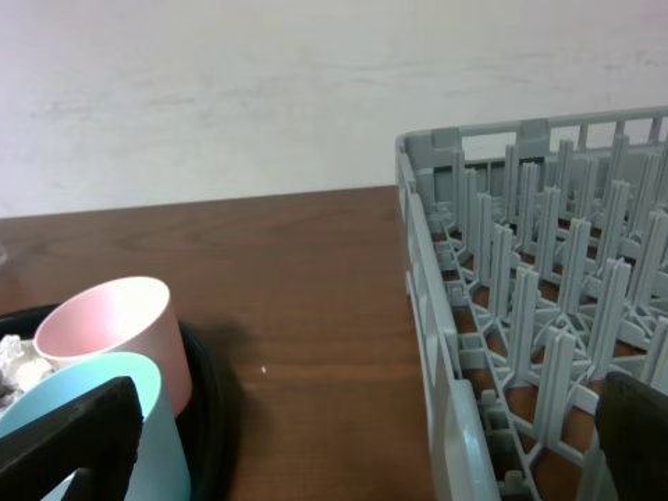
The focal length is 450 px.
Q: Give me the direct distance from point (304, 28) to point (299, 75). Measure in inches.
A: 2.1 in.
Q: Give me the direct distance from point (454, 336) to point (607, 223). Measure in inches.
A: 8.8 in.
Q: Give me the direct distance from point (416, 178) to point (70, 419). Measure in inches.
A: 17.8 in.
Q: What is the distance between the camera and point (279, 49) (inches)?
A: 21.2 in.
Q: From the camera, how far is point (454, 336) (inches)?
A: 8.1 in.
